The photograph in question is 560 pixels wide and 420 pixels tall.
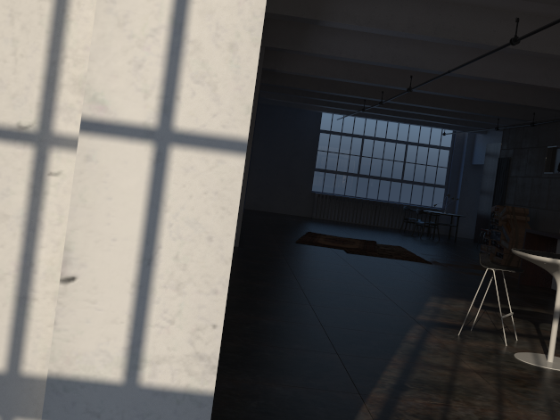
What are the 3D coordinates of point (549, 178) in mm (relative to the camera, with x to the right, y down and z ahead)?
(5896, -684, 17192)

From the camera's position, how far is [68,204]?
2.03 m

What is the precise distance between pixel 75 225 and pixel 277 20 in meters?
11.9

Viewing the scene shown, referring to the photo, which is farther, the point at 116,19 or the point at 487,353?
the point at 487,353

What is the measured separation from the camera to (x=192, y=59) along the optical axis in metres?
1.90

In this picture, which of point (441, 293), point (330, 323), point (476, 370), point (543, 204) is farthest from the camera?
point (543, 204)

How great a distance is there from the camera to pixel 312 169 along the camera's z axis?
87.5ft

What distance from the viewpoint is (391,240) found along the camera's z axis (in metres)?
20.6

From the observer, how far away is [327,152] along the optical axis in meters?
26.8

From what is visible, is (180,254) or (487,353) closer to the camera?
(180,254)

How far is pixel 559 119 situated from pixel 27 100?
1626 centimetres

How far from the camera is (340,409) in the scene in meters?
4.76

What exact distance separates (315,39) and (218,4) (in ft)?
38.7

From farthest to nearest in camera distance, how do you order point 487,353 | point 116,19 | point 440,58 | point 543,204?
point 543,204 > point 440,58 > point 487,353 > point 116,19

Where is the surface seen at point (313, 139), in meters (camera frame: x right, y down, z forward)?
(1.13, -2.39, 26.62)

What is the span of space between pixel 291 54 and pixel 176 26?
48.1 ft

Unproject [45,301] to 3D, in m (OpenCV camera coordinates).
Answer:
(-0.60, 0.24, 2.05)

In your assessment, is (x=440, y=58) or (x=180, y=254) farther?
(x=440, y=58)

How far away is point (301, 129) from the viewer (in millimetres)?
26586

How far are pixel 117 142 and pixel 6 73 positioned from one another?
37 centimetres

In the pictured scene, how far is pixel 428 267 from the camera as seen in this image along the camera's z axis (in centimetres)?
1455

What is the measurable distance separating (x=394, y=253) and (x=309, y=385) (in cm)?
1130

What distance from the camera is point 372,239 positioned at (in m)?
20.0
